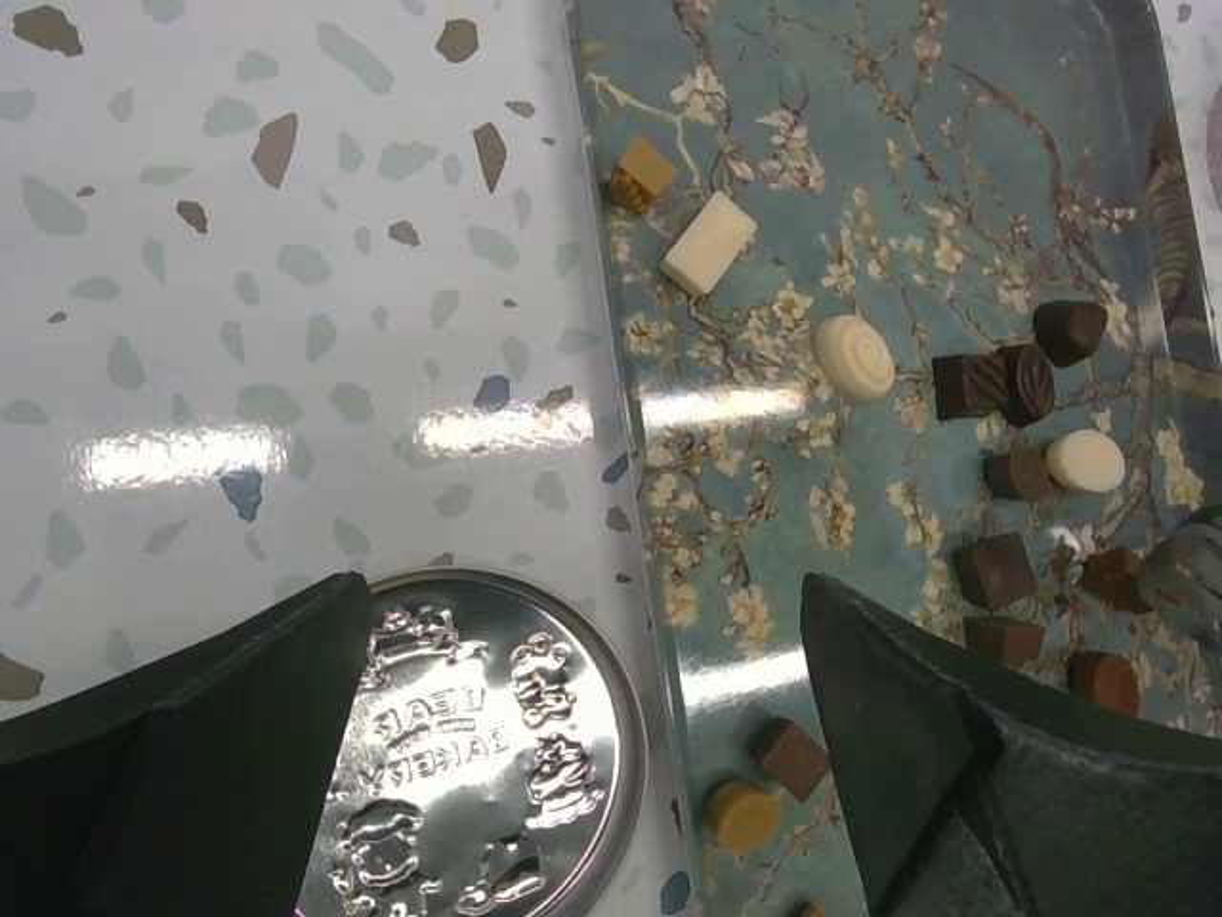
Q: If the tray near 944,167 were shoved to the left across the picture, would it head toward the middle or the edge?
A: the middle
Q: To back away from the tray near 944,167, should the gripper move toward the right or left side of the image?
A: left
